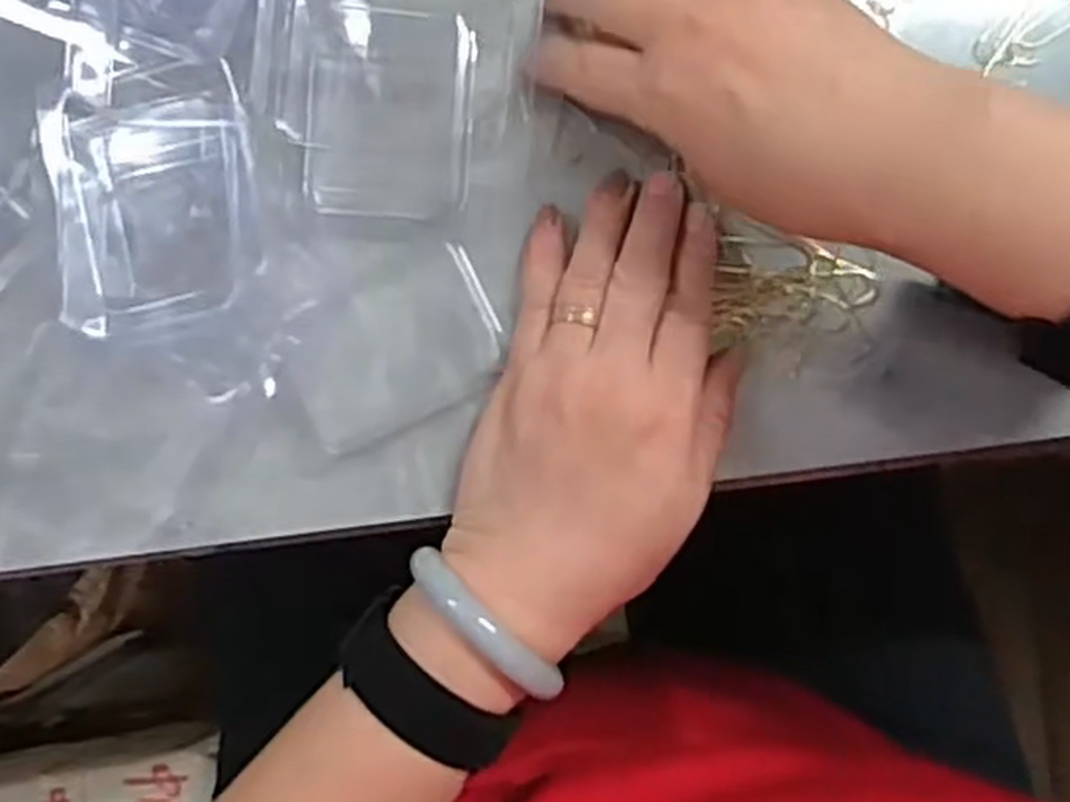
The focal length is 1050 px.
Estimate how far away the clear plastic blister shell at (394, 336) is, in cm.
38.2
